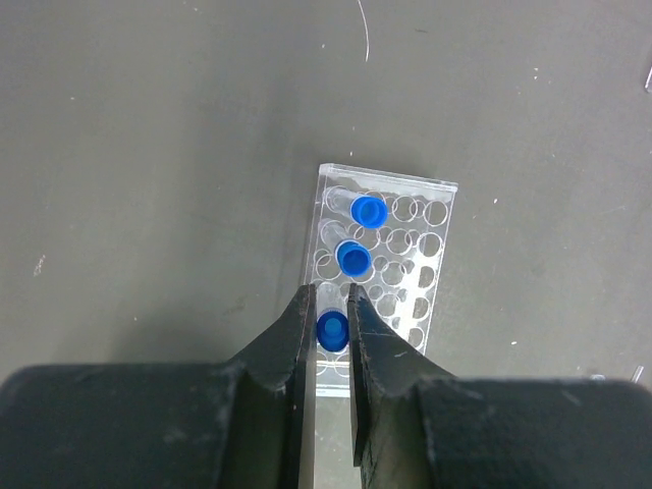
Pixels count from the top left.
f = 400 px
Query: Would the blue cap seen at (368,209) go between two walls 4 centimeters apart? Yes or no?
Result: yes
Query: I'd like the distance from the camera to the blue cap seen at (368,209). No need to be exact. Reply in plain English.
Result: The camera is 17 centimeters from the blue cap seen at (368,209).
